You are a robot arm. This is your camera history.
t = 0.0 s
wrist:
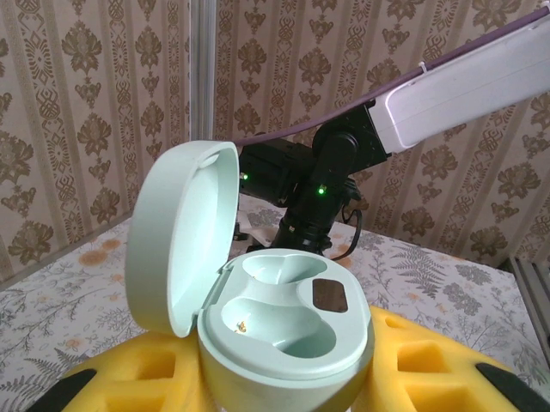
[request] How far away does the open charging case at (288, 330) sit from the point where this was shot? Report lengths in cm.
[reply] 7.6 cm.
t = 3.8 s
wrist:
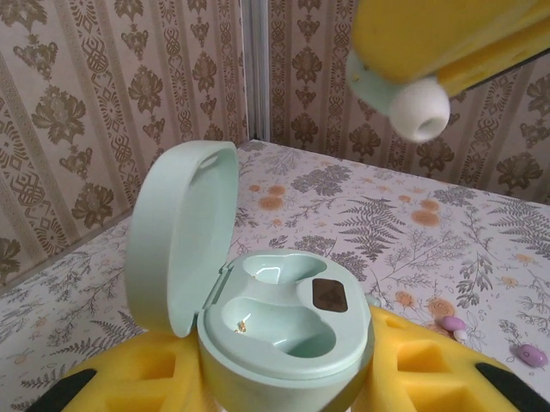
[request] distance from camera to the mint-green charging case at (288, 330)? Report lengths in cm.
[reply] 7.6 cm.
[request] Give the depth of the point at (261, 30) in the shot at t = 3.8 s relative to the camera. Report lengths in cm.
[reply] 68.6 cm.
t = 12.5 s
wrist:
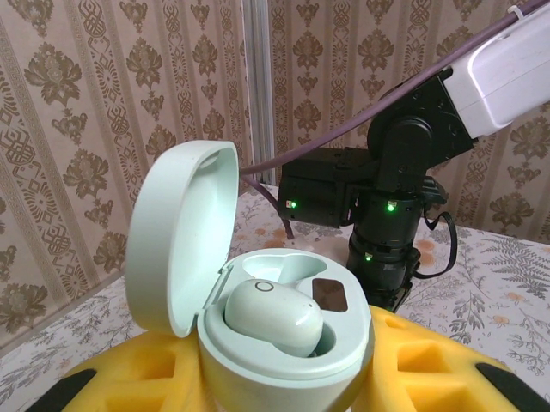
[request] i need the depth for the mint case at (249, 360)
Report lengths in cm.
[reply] 6.5 cm.
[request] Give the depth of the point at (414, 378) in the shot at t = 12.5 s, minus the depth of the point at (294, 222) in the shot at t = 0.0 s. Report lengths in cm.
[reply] -31.5 cm.
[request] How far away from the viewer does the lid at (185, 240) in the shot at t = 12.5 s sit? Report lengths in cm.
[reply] 9.4 cm.
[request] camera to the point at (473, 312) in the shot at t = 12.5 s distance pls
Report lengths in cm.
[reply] 43.1 cm.
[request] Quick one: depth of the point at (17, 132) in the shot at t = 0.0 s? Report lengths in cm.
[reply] 45.0 cm.
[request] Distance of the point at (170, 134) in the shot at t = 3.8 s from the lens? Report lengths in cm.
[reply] 59.5 cm.
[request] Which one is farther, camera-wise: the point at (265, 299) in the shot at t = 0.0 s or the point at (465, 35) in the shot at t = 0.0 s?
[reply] The point at (465, 35) in the shot at t = 0.0 s.
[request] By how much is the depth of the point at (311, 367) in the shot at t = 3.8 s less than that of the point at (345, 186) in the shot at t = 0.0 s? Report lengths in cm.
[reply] 30.0 cm.
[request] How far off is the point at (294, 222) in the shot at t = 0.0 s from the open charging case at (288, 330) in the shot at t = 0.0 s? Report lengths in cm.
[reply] 30.3 cm.
